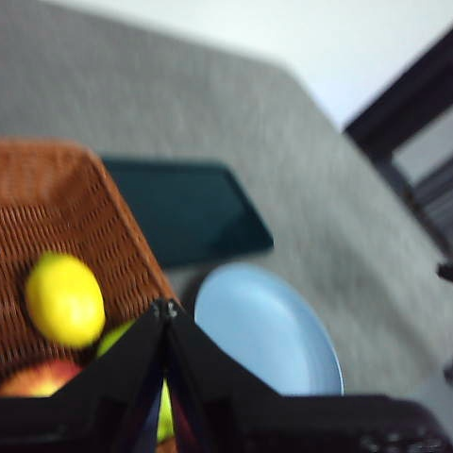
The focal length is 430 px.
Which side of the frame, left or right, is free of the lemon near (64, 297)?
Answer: right
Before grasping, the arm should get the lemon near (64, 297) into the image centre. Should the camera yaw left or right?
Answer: left
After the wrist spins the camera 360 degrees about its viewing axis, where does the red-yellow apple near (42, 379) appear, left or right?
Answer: left
